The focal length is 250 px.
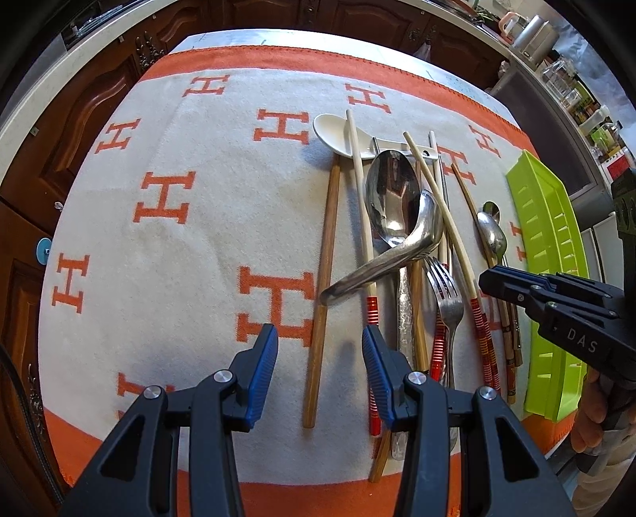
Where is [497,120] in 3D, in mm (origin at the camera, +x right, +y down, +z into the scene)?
(312, -258, 275)

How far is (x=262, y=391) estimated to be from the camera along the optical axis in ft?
0.274

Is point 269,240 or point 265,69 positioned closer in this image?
point 269,240

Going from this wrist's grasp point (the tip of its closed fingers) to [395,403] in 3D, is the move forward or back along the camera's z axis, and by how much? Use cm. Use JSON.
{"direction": "back", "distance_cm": 6.4}

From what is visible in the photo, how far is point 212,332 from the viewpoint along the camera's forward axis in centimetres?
13.2

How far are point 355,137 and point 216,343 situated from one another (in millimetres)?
173

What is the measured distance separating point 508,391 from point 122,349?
0.311 metres

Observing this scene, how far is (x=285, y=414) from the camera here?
0.415 ft

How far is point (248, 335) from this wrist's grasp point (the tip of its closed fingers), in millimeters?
40

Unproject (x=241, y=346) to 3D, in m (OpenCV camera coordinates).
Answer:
(-0.044, 0.045, 0.133)

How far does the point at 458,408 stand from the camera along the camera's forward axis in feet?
0.202

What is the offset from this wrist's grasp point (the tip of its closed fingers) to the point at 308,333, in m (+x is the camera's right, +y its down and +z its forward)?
(-0.005, 0.003, 0.011)

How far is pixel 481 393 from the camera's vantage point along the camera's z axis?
0.198 ft

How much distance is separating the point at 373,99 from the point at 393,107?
0.079ft

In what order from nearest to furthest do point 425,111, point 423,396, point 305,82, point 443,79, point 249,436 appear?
point 423,396
point 249,436
point 305,82
point 425,111
point 443,79

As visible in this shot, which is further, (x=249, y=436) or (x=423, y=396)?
(x=249, y=436)

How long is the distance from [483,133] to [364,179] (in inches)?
10.14

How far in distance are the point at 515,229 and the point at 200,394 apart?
306mm

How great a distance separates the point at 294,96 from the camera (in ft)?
0.643

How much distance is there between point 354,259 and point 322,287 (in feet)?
0.096

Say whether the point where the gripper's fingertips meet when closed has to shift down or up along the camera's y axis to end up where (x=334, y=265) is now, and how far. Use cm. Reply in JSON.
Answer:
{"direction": "up", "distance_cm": 3.8}

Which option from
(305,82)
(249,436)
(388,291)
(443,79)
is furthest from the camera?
(443,79)

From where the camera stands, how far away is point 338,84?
8.36 inches

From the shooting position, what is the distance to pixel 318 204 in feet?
0.543

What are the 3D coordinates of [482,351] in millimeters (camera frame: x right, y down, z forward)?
(134, 66, 156)

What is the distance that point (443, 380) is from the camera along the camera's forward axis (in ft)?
0.466

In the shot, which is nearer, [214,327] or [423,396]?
[423,396]
